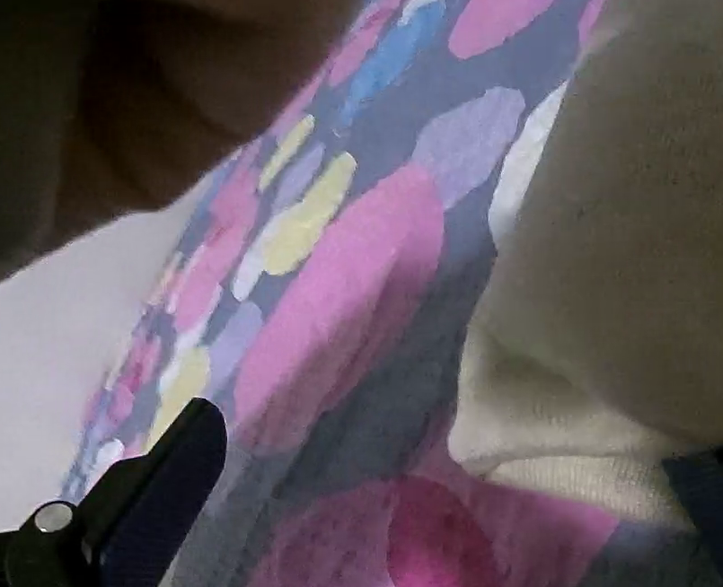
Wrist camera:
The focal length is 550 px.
How far apart, point to point, are the point at (524, 64) and the point at (456, 370)?
1: 0.167m
2: 0.088m
3: 0.046m
Answer: 1: 0.167m
What's the distance from my viewpoint to the point at (524, 64)?
1: 0.138m
2: 0.075m
3: 0.255m
Answer: 3: 0.255m
What's the distance from my viewpoint to the point at (500, 60)?
1: 0.059m
2: 0.278m
3: 0.603m
4: 0.128m
Answer: 2: 0.278m
quick check: the point at (419, 410) or the point at (363, 292) closer to cam?
1: the point at (419, 410)
2: the point at (363, 292)
Answer: 1: the point at (419, 410)
